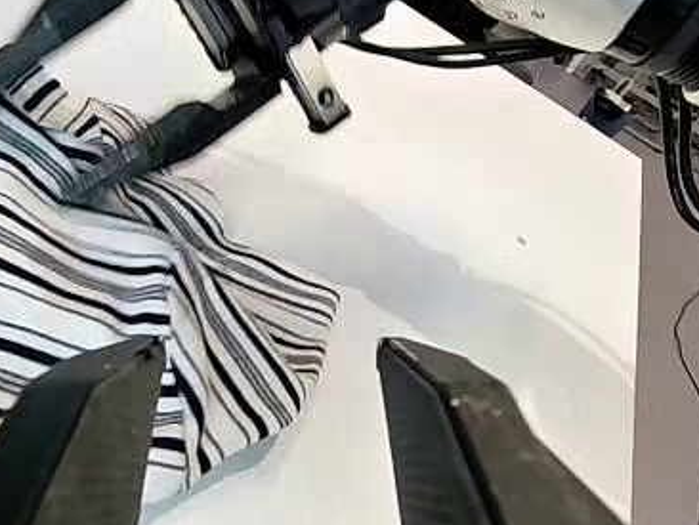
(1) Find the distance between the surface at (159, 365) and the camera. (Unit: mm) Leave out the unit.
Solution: 95
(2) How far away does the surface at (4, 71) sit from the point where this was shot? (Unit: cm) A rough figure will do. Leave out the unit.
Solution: 18
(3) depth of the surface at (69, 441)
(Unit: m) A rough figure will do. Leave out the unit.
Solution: 0.06
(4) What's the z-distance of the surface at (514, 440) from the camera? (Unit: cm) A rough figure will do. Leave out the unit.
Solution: 7
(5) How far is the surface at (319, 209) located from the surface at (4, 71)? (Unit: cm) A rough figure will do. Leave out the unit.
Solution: 17
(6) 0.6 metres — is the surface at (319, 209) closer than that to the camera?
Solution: Yep.
